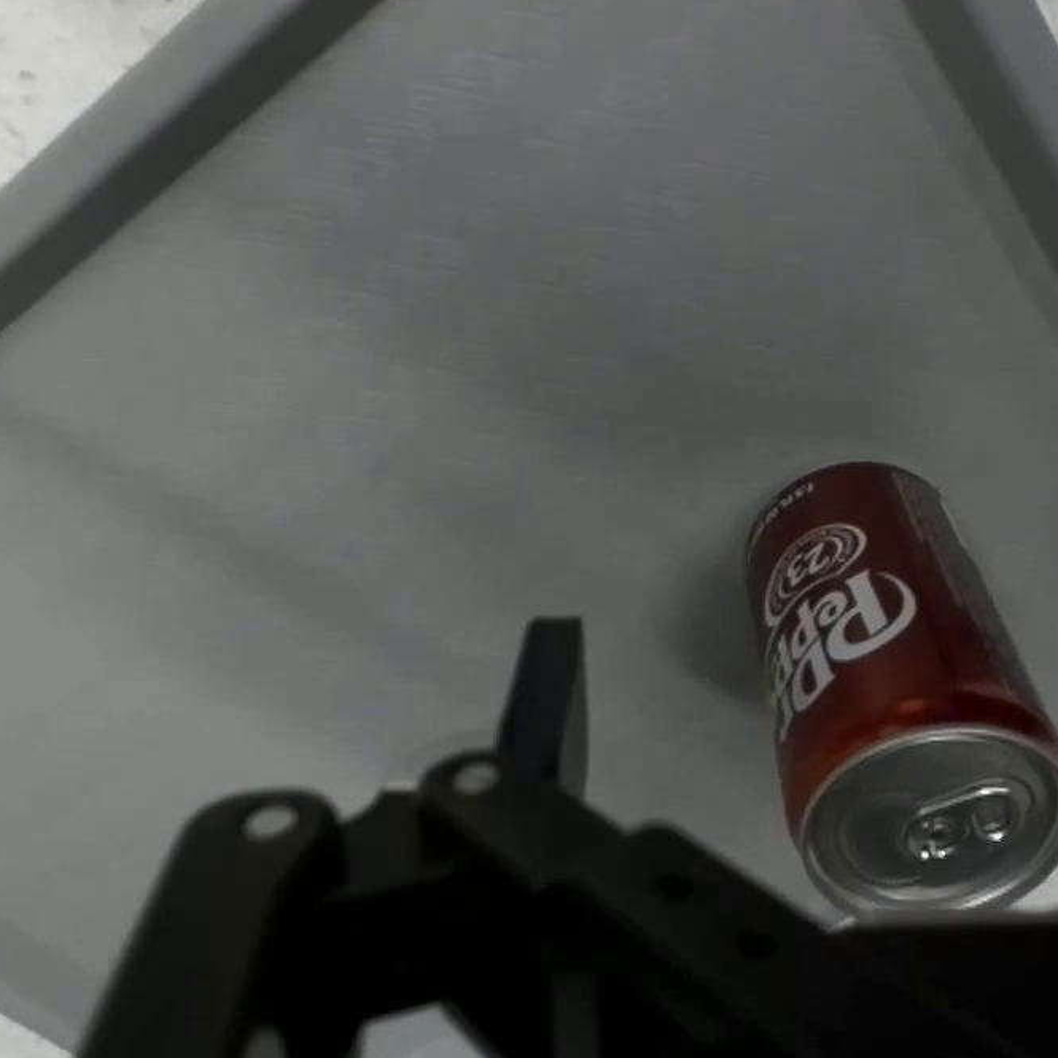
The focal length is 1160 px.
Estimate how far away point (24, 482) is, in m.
0.295
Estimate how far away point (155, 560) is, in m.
0.310
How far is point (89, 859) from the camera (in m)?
0.365
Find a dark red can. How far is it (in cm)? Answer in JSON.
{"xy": [907, 654], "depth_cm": 23.4}
